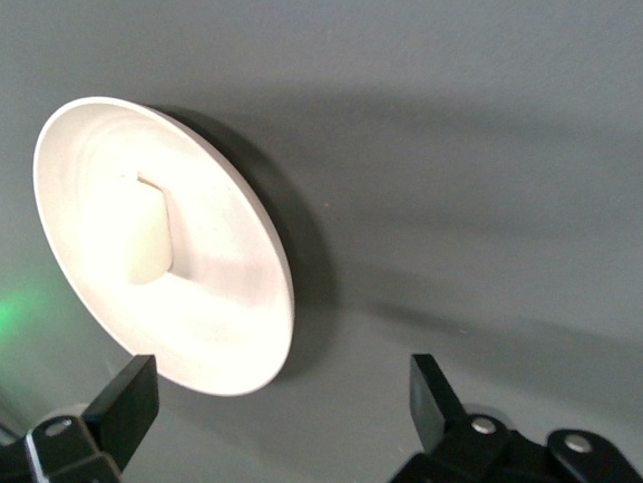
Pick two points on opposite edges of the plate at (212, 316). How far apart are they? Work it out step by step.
Actual size ≈ 19.2 cm
Edge pixels: (62, 106), (269, 382)
Size in the image = √((269 − 62)² + (382 − 106)²) = 345 px
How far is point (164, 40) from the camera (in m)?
0.21
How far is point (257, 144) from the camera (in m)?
0.21
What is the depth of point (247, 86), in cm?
20.3
